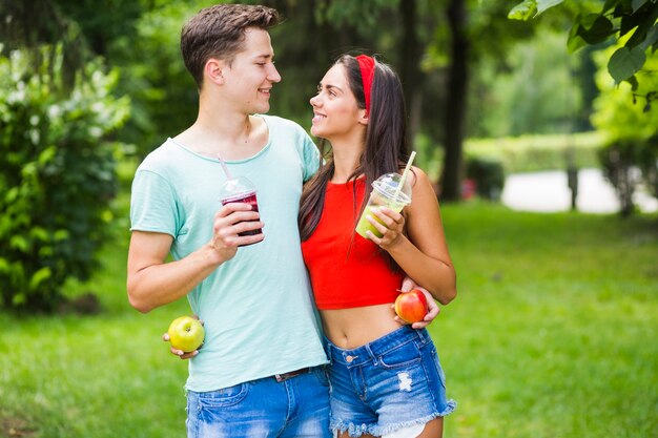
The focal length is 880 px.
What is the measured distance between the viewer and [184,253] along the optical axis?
2.90 metres

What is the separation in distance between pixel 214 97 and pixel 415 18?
16.5 m

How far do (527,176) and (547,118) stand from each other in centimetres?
2366

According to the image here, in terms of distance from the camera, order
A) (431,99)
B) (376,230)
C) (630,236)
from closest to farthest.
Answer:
(376,230) → (630,236) → (431,99)

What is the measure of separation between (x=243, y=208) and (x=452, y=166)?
18788 millimetres

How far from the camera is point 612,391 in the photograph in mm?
6430

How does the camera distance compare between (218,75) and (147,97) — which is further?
(147,97)

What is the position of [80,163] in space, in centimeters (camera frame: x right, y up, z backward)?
(-244, 55, -866)

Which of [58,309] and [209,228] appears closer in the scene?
[209,228]

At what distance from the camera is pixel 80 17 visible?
11469 mm

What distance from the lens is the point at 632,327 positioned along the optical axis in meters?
8.50

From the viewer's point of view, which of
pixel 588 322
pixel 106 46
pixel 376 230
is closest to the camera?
pixel 376 230

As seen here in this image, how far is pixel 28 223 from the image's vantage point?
27.8 ft

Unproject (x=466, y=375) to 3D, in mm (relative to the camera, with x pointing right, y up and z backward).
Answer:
(1070, -1222, -6875)

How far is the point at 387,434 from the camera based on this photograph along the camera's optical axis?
2947mm

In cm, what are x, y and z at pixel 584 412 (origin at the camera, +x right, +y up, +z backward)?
(174, -131, -598)

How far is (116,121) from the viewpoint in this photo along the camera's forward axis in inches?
339

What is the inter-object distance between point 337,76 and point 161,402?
11.8 ft

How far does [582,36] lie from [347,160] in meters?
1.03

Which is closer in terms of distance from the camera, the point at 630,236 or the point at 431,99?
the point at 630,236

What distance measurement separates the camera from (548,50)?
207 feet

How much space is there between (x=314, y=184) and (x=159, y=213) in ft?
2.06

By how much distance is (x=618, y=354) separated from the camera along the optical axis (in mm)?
7457
